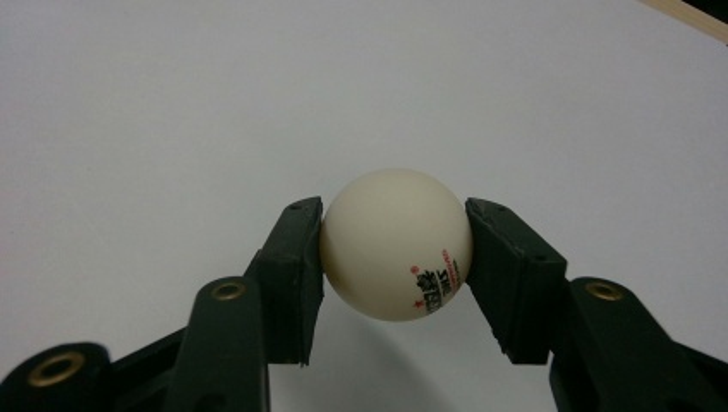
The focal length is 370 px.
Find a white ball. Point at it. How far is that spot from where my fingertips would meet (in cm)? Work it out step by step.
Where the fingertips would meet: pixel (392, 227), depth ≈ 11.2 cm
White ball: pixel (395, 246), depth ≈ 8.0 cm
Forward = object depth − fingertip depth = 8.0 − 11.2 = -3.2 cm
Right of the fingertips ≈ -0.2 cm
Down from the fingertips ≈ 0.2 cm
Total distance = √(forward² + right² + down²) = √((-3.2)² + (-0.2)² + 0.2²) = 3.2 cm
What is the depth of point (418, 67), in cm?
21.9
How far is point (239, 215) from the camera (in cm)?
16.0
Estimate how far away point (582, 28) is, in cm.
25.6
